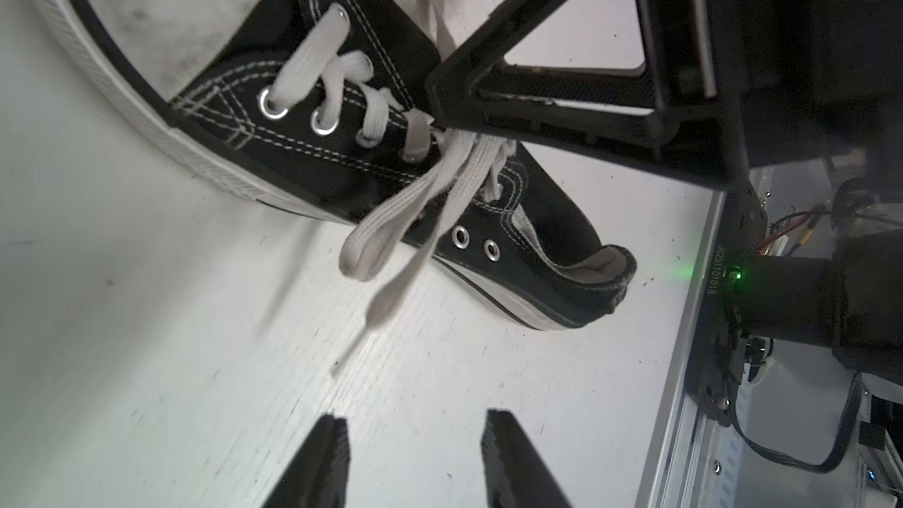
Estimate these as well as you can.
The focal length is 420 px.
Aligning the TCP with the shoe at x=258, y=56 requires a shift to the left.
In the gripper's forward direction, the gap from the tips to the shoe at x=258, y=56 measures 0.057m.
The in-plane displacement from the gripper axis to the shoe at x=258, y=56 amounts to 0.044m left and 0.067m up.
